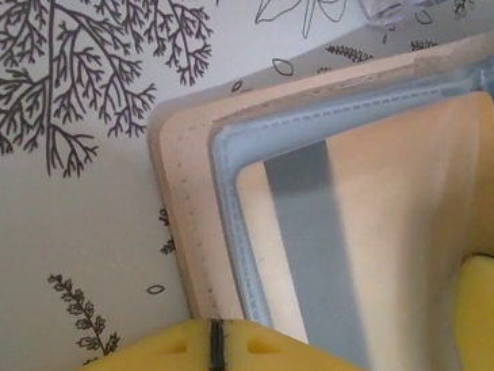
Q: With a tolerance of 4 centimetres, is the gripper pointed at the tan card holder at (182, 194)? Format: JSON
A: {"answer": true}
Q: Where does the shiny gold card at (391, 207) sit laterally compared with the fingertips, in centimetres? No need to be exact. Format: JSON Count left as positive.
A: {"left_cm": -3}
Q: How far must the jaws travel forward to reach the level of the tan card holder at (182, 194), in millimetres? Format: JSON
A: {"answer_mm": 11}
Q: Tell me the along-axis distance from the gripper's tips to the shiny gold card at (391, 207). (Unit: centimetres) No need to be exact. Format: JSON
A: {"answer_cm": 2}
